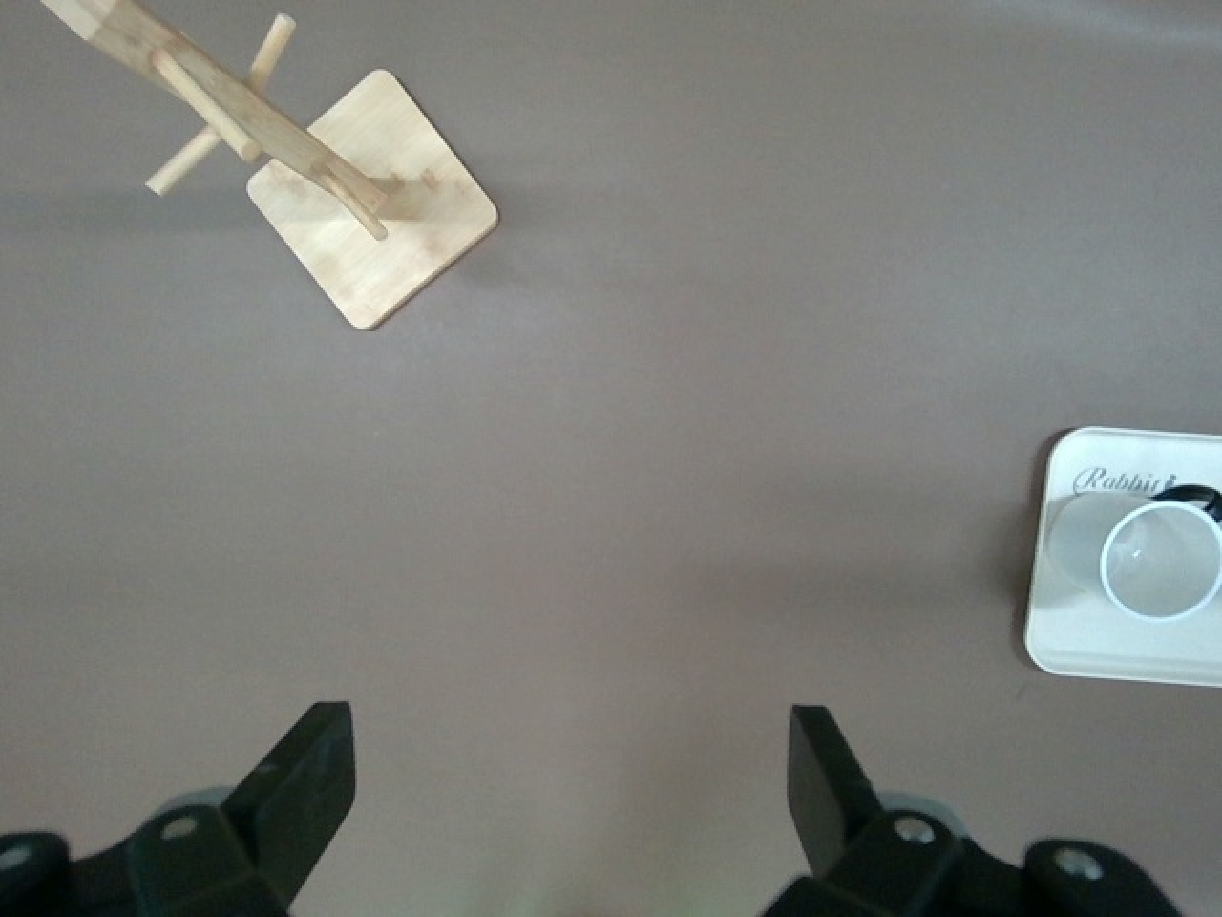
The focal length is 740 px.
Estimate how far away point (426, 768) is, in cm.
69.2
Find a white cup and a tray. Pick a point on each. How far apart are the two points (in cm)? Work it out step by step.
White cup: at (1142, 553), depth ≈ 63.9 cm
Tray: at (1079, 635), depth ≈ 65.5 cm
Difference in the image plane ≈ 8.7 cm
Depth difference = 65.5 − 63.9 = 1.6 cm
Distance = √(difference in the image plane² + depth difference²) = √(8.7² + 1.6²) = 8.8 cm
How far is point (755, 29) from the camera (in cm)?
61.3
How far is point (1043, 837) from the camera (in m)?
0.680
